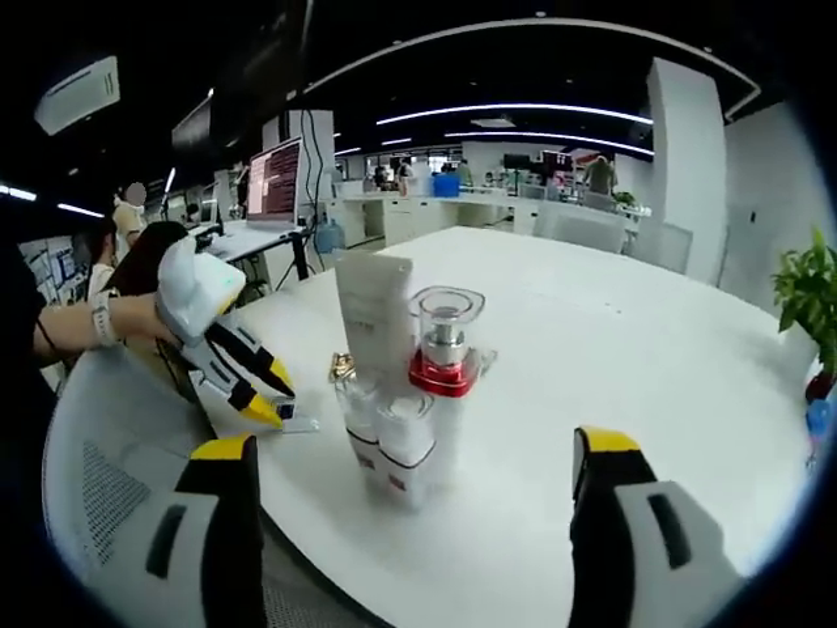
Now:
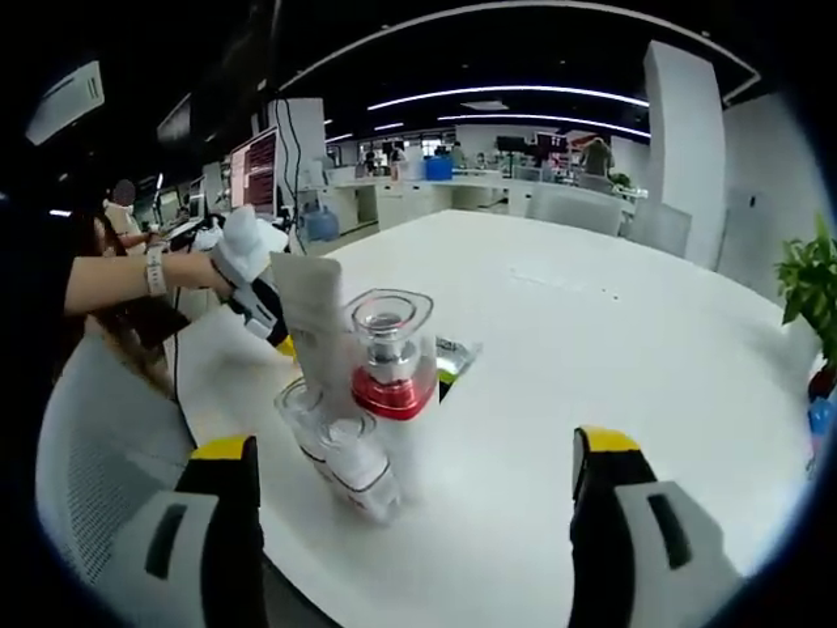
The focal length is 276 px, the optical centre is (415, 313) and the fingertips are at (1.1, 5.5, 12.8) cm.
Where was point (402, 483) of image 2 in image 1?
[437, 468]
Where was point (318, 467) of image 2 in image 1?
[360, 450]
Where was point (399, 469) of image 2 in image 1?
[438, 453]
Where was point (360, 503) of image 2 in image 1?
[402, 483]
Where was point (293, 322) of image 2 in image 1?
[352, 314]
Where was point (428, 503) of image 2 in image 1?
[455, 490]
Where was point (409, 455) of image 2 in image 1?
[447, 441]
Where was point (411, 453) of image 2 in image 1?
[448, 439]
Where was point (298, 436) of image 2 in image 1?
[348, 419]
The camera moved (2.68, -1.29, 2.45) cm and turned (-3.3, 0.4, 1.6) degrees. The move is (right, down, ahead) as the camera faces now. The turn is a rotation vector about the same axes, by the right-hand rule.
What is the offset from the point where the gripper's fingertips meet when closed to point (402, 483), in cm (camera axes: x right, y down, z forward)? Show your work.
In image 1: (437, 468)
Lens distortion: too large to triangulate
Depth ≈ 16.0 cm
Right of the camera ≈ -0.9 cm
Down from the camera ≈ 11.4 cm
Offset = (right, down, depth) − fingertips = (-0.9, 11.4, 16.0) − (1.1, 5.5, 12.8) = (-2.0, 5.9, 3.2) cm
Between the fingers? no
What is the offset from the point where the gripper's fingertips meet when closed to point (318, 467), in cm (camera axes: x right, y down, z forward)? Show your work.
In image 1: (360, 450)
Lens distortion: too large to triangulate
Depth ≈ 14.7 cm
Right of the camera ≈ -6.1 cm
Down from the camera ≈ 9.7 cm
Offset = (right, down, depth) − fingertips = (-6.1, 9.7, 14.7) − (1.1, 5.5, 12.8) = (-7.2, 4.2, 1.9) cm
Between the fingers? no
